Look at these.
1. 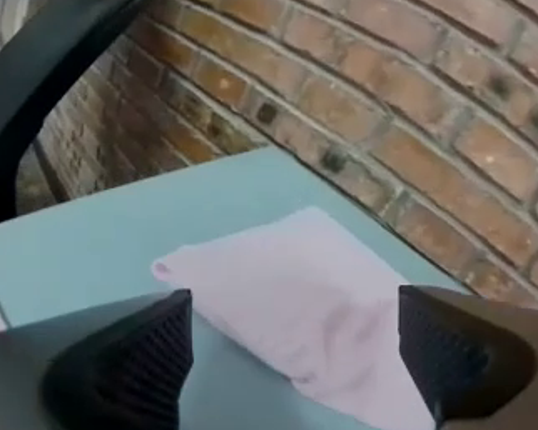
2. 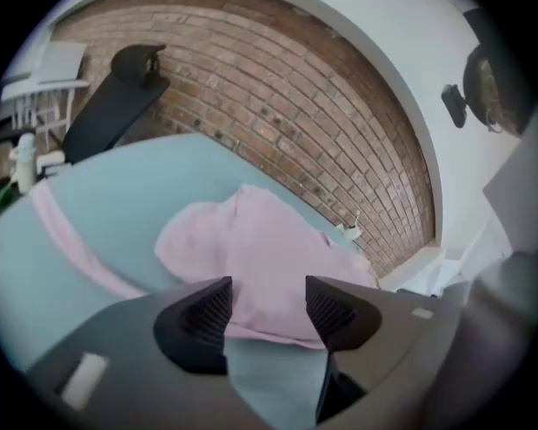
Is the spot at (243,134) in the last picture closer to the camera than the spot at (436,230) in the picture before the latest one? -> no
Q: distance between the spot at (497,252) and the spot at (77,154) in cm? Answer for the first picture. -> approximately 98.8 centimetres
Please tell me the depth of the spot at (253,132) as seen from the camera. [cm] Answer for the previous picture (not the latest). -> approximately 33.6 centimetres
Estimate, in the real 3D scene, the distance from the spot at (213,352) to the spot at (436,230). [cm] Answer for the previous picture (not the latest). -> approximately 26.5 centimetres
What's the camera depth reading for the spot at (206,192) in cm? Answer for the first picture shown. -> approximately 20.6 centimetres
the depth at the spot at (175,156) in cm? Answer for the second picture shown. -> approximately 25.9 centimetres
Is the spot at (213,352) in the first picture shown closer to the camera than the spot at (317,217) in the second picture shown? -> yes
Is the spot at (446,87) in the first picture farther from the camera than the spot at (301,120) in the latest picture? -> no
